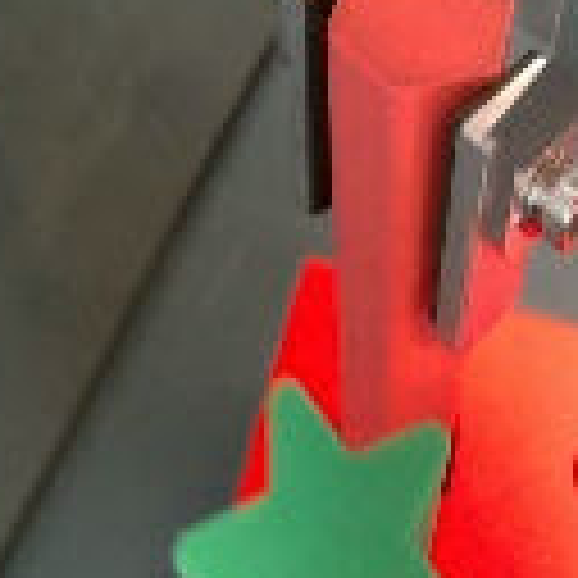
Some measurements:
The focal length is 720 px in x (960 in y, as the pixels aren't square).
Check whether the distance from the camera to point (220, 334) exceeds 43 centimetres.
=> No
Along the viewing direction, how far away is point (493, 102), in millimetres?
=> 109 millimetres
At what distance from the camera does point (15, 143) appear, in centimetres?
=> 25.7 centimetres
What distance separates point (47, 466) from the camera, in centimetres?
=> 24.6 centimetres
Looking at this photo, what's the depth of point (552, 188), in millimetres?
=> 104 millimetres
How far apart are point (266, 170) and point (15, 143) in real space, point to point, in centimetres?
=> 10.7 centimetres
